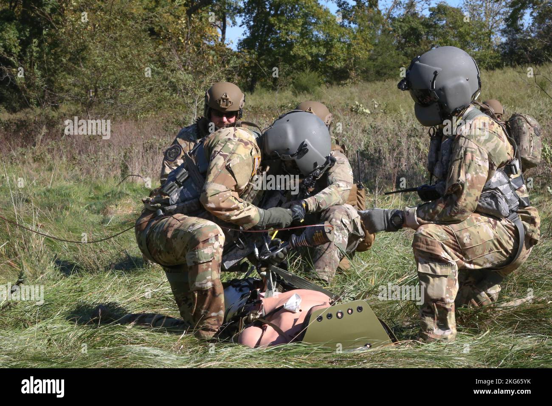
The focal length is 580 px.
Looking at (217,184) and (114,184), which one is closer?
(217,184)

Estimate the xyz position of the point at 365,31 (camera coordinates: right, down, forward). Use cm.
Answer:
(462, -888, 2994)

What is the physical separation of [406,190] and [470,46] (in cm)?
2760

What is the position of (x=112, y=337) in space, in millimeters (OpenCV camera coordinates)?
(-1123, 924, 3982)

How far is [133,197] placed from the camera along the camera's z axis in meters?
9.45

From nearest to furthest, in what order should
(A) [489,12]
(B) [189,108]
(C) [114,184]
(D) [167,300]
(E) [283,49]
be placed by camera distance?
(D) [167,300] → (C) [114,184] → (B) [189,108] → (E) [283,49] → (A) [489,12]

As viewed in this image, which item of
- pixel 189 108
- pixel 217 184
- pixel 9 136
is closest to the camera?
pixel 217 184

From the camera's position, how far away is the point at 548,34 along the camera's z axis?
13562 millimetres

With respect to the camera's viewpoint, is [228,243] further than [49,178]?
No

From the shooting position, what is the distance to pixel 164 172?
5910 mm

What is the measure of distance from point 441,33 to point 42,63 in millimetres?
22052

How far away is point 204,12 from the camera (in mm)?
26375

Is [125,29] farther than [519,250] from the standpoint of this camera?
Yes

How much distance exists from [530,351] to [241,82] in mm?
23840

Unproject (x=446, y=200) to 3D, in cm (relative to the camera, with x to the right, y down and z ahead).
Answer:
(113, -2, 385)

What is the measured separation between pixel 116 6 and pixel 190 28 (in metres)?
2.87

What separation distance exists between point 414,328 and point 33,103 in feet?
48.7

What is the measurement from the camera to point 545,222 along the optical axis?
6.65m

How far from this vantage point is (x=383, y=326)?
3576 mm

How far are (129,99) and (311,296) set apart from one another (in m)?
12.8

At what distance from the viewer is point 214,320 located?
13.3 ft

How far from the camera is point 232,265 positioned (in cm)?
459

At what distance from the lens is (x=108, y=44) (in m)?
15.1
